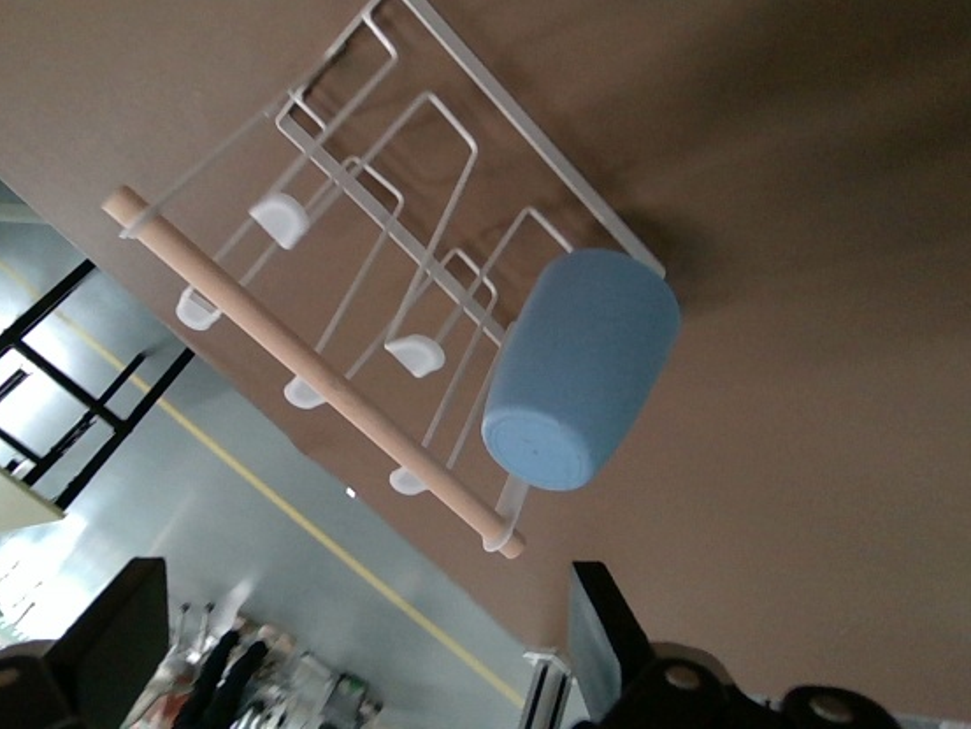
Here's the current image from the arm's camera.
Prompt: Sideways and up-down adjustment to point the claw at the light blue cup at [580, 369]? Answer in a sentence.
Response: Shift 8.0 cm to the right and 2.8 cm up.

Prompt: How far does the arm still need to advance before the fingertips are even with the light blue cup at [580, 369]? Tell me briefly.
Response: 12.7 cm along the approach axis.

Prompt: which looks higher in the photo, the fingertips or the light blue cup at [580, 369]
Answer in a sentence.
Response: In the photo, the light blue cup at [580, 369] appears higher than the fingertips.

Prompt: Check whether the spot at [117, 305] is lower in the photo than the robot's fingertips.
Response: No.

